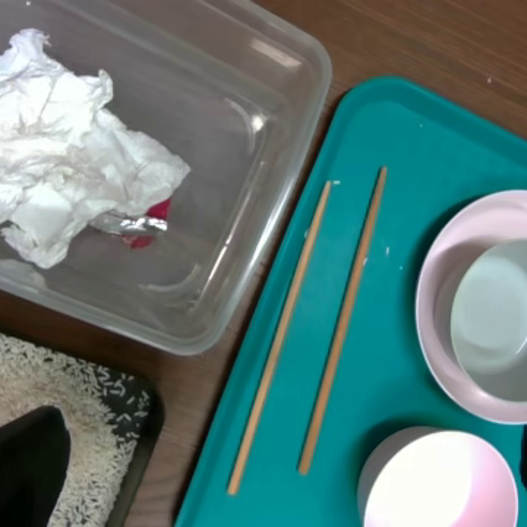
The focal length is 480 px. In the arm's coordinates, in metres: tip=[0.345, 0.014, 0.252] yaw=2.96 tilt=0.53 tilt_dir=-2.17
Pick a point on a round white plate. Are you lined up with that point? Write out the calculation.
Round white plate: at (518, 214)
Where the gripper would land: (215, 322)
Gap right in the picture ≈ 0.246 m
Gap up in the picture ≈ 0.085 m
Picture right, in the arm's axes = (cos(yaw), sin(yaw)) = (cos(2.96), sin(2.96)) = (-0.984, 0.181)
Picture up, in the arm's axes = (-sin(yaw), cos(yaw)) = (-0.181, -0.984)
Move = gap right · picture right + gap up · picture up = 0.246 · (-0.984, 0.181) + 0.085 · (-0.181, -0.984) = (-0.257, -0.039) m
New position = tip + move = (0.345, 0.014) + (-0.257, -0.039) = (0.088, -0.025) m
Distance to move = √((-0.257)² + (-0.039)²) = 0.260 m
Lined up (within 0.02 m)? 0.260 ≥ 0.02, so no
